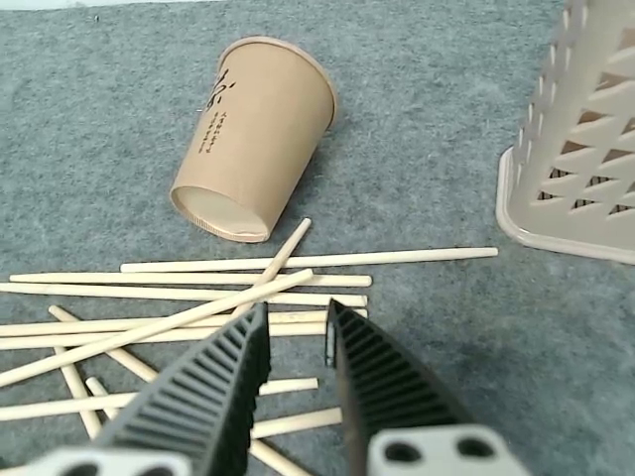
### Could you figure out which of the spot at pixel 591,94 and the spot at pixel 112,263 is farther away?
The spot at pixel 112,263.

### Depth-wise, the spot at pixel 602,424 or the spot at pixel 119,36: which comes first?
The spot at pixel 602,424.

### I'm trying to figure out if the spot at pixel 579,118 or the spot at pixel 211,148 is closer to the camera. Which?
The spot at pixel 579,118.

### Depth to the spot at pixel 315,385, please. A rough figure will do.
Roughly 19 cm.

